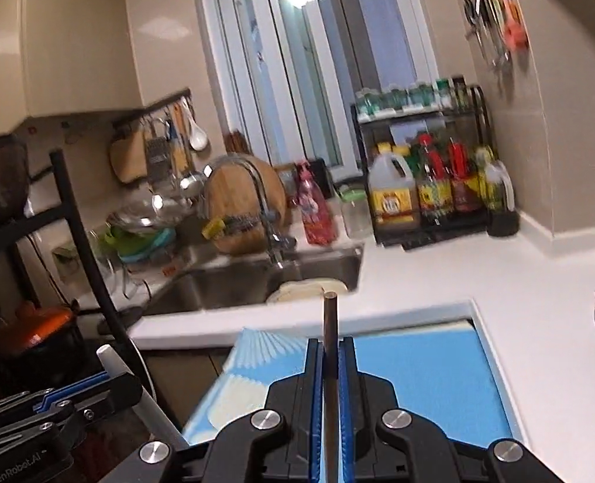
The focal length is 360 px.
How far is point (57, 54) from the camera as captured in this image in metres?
0.810

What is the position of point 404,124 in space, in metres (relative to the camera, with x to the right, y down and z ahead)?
(0.309, -0.350, 0.989)

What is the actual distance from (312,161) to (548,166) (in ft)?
2.425

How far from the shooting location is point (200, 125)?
122.4 cm

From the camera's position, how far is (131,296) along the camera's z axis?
1095 mm

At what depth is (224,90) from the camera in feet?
4.102

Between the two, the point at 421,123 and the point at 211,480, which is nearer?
the point at 211,480

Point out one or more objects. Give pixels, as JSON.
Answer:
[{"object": "thin dark chopstick", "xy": [331, 407]}]

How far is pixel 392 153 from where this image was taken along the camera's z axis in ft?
3.205

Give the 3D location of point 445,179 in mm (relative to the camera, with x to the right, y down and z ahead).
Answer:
(413, -179, 943)

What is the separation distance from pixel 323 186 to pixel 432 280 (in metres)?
0.572

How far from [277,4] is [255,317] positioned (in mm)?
1108

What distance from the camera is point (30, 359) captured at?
0.588 metres

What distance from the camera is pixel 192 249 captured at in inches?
53.86

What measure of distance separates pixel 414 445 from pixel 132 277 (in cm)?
128.7

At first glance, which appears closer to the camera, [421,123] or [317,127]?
[421,123]

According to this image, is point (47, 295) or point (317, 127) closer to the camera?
point (47, 295)

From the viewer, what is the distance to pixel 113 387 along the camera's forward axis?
0.505ft
